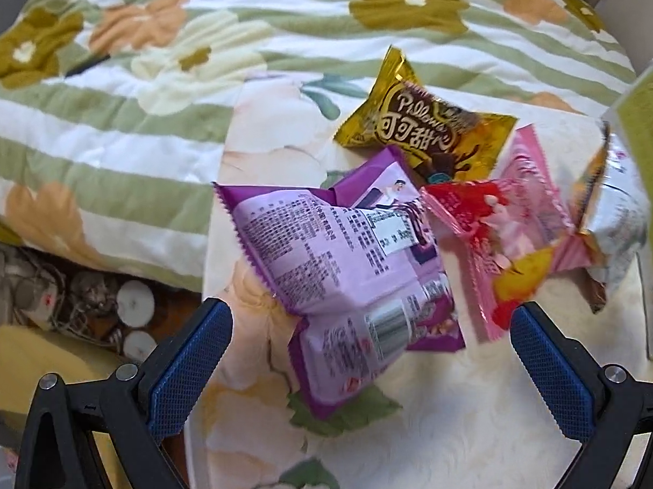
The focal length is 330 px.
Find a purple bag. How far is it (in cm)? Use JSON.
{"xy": [347, 257], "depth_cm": 14.8}
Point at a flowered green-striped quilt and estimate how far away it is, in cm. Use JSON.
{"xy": [159, 70], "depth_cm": 48.0}
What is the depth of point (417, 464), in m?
0.17
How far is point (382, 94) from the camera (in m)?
0.23
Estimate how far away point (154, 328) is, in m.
0.74
